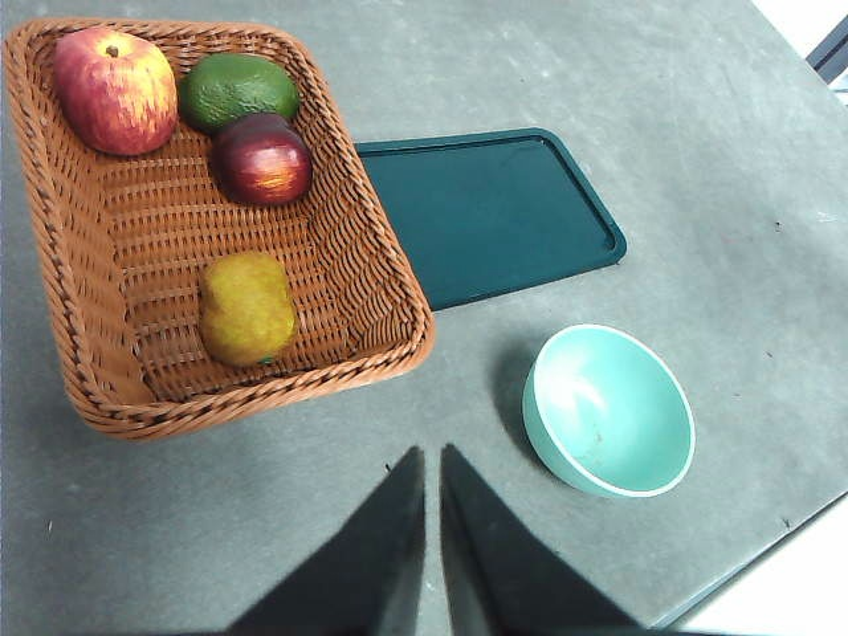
- object width the dark red fruit at (265,157) (centimeters): 6.8
- the golden oval fruit at (248,308) grasp width (centimeters): 5.1
- the streaked apple at (114,89) range from camera (centimeters): 36.3
- which nearer the golden oval fruit at (248,308) or the wicker basket at (384,265): golden oval fruit
